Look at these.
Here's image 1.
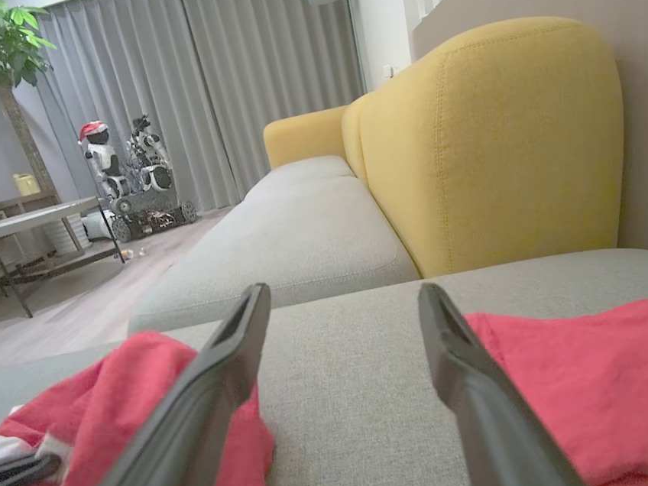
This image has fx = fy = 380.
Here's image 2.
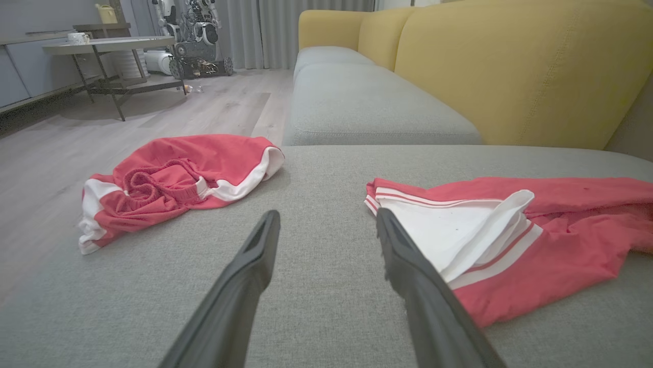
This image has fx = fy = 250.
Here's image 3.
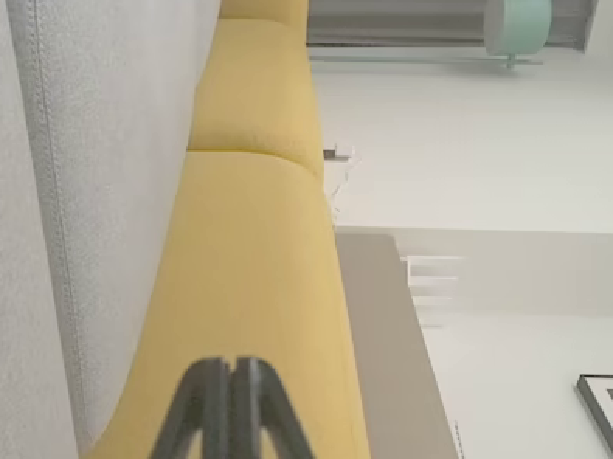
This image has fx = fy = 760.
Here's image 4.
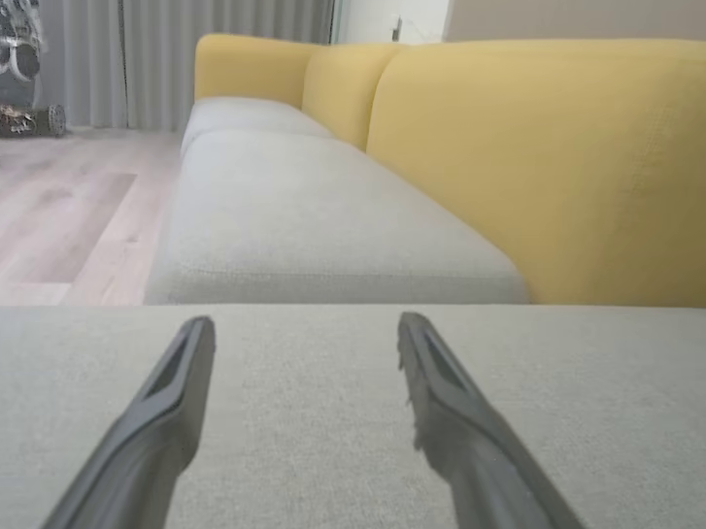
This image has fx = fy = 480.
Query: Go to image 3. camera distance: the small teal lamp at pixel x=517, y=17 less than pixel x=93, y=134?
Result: No
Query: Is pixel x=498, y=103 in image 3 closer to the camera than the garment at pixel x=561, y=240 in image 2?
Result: No
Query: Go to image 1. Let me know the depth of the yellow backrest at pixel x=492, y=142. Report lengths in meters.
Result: 0.54 metres
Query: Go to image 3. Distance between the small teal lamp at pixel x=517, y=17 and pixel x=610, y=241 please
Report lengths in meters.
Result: 1.47 metres
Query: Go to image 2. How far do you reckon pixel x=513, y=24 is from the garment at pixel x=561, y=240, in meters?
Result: 0.70 metres
